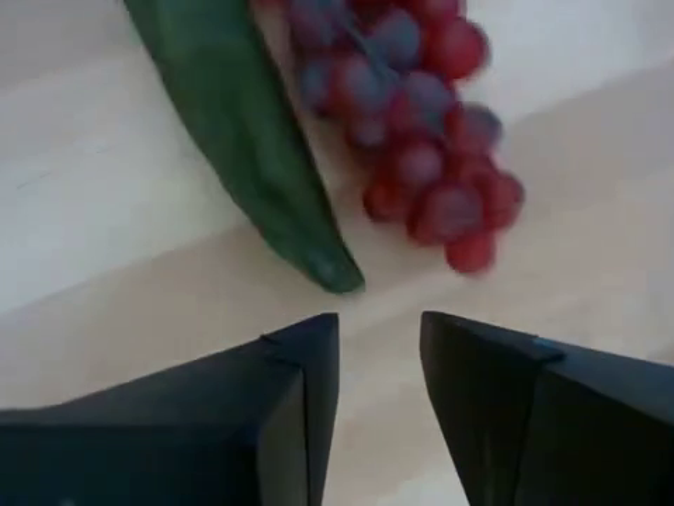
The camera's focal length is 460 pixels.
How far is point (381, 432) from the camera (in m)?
0.205
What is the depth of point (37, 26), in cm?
14.3
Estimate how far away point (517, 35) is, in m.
0.194
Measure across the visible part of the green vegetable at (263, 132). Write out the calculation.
True size ≈ 3.2 cm
Edge pixels: (209, 159), (295, 118)
Apparent size = √((295 - 209)² + (159 - 118)²) = 95 px
